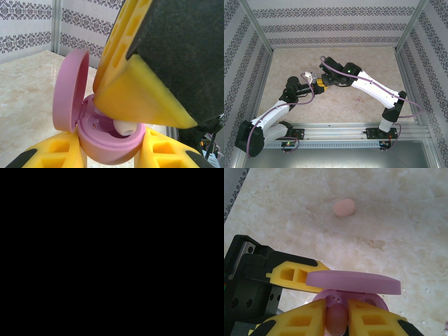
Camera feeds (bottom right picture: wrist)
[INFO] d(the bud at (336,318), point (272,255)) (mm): 69
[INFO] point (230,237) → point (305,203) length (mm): 295
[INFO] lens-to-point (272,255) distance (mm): 110
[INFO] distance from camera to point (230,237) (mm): 474
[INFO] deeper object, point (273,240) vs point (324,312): point (273,240)
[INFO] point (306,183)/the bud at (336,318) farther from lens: point (306,183)
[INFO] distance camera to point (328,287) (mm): 76
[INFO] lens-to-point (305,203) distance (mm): 423
